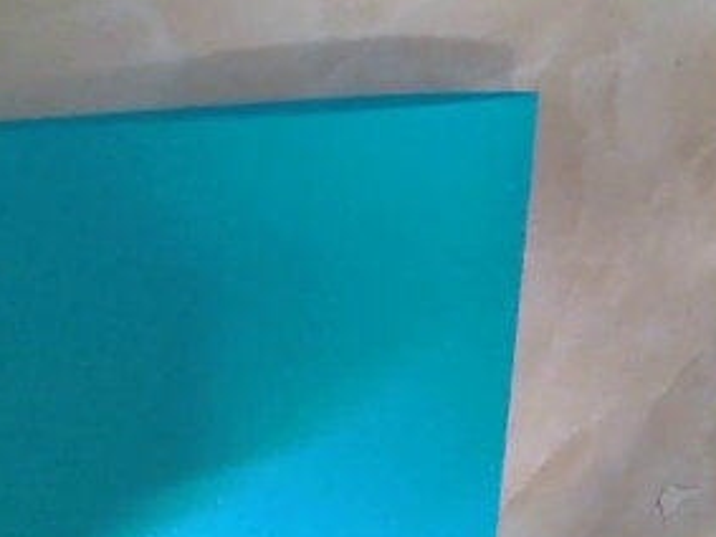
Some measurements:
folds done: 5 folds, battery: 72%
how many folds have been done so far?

5 folds have been done so far.

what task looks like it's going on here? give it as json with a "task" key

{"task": "possibly handling or folding a teal sheet"}

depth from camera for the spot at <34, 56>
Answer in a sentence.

It's 0.091 metres away.

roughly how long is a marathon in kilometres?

about 42 km

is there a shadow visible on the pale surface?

yes, there's a shadow on the pale surface.

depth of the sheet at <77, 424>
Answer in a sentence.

The camera is 0.099 metres from the sheet at <77, 424>.

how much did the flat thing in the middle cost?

can't tell from the photo

